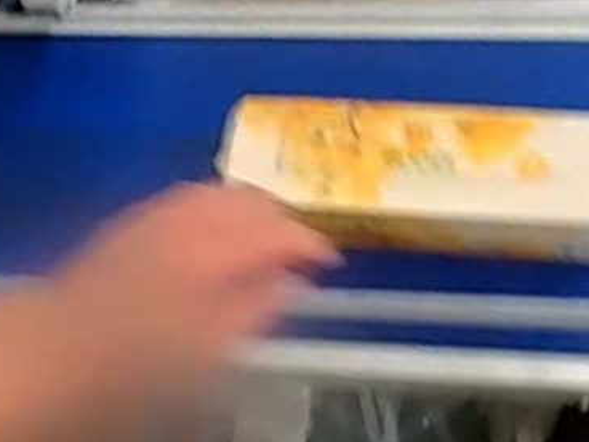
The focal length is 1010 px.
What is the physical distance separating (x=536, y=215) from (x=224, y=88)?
387 millimetres

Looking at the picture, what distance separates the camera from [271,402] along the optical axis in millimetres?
1462

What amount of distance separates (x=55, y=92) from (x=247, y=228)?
562mm

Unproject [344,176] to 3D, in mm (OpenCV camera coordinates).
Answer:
(40, -35, 804)

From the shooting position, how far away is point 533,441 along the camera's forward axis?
3.912 feet

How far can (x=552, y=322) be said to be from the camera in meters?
0.839

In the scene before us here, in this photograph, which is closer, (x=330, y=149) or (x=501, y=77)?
(x=330, y=149)

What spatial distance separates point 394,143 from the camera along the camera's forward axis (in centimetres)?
80.6

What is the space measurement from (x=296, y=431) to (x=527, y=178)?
2.603ft

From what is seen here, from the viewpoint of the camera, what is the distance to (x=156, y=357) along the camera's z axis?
514mm

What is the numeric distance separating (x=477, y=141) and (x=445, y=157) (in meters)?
0.029

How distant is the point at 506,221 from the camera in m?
0.767

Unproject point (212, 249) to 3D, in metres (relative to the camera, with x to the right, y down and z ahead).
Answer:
(-0.041, 0.014, 0.530)

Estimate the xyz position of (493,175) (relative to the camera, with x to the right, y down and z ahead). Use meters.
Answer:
(0.155, -0.036, 0.775)

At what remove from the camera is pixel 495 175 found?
775 millimetres

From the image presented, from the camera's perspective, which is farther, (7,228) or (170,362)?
(7,228)

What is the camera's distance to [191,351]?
0.522 metres

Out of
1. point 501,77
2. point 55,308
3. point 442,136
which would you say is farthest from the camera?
point 501,77

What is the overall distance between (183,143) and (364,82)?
0.619 feet

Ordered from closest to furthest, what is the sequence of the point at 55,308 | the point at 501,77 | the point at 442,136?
the point at 55,308, the point at 442,136, the point at 501,77

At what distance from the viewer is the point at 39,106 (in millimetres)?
1040

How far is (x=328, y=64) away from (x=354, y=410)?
0.630 meters

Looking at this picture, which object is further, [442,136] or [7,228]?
[7,228]
